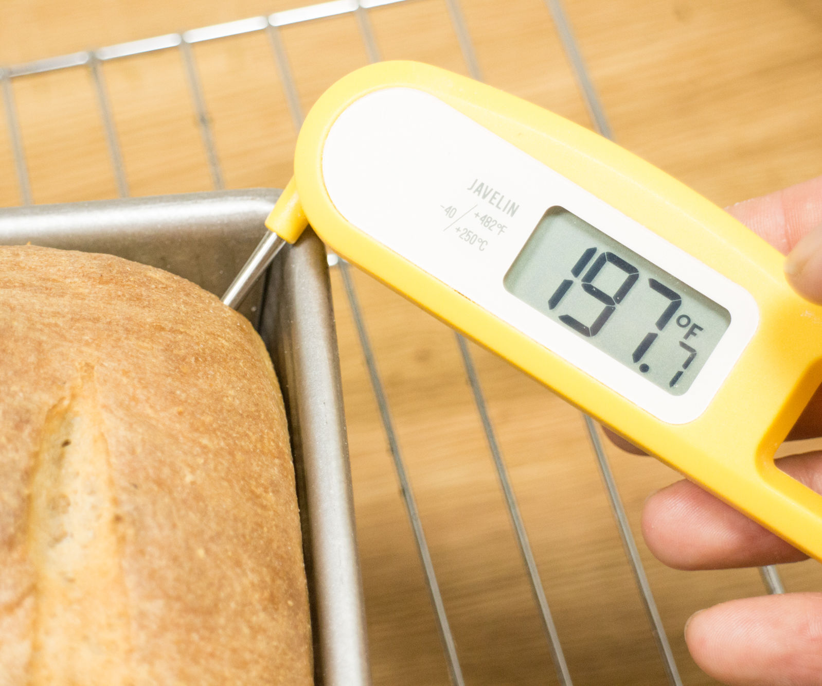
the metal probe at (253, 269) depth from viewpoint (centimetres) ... 20
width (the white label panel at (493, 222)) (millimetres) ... 26
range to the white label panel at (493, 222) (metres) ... 0.19
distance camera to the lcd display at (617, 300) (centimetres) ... 19
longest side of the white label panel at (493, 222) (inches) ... 3
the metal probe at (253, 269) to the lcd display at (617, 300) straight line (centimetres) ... 7
